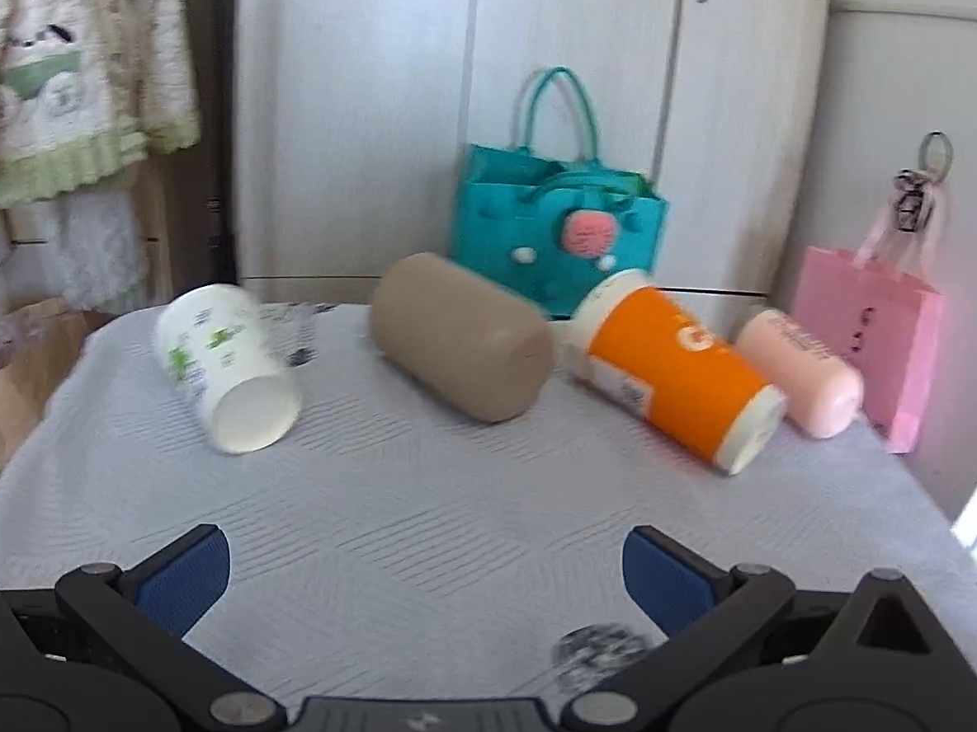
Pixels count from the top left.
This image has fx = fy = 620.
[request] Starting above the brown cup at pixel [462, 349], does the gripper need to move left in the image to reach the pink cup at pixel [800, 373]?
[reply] no
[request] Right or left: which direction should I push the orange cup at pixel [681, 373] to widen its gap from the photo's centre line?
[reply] right
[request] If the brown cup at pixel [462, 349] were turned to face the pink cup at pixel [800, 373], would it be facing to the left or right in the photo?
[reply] right
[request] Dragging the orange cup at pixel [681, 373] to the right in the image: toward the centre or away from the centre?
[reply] away from the centre
